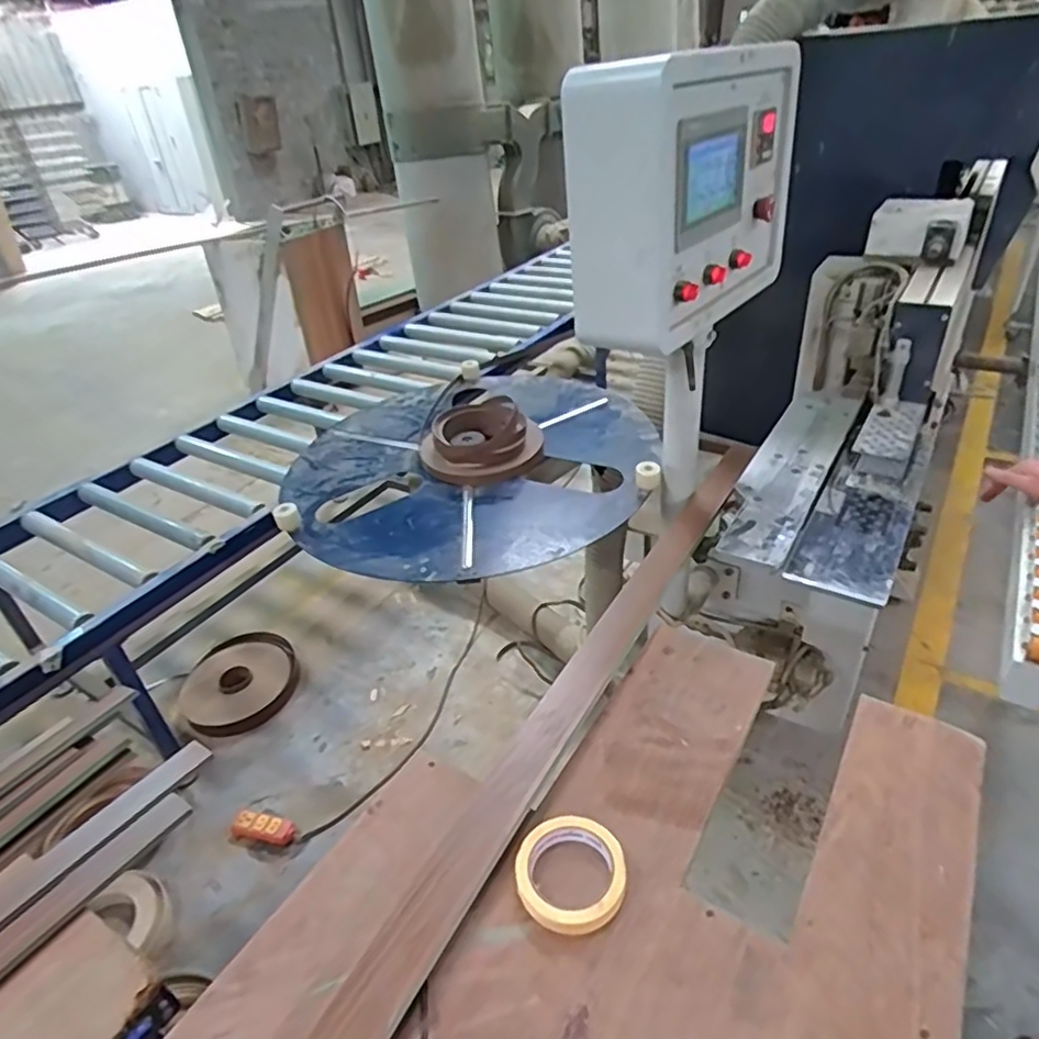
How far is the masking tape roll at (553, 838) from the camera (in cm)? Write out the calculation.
Opposite edges: (570, 814), (570, 936)
Real span ≈ 11.6 cm
Apparent span = 936 - 814 = 122 px
Focal length ≈ 670 px
Depth = focal length · real span / apparent span = 670 · 11.6 / 122 = 63.7 cm
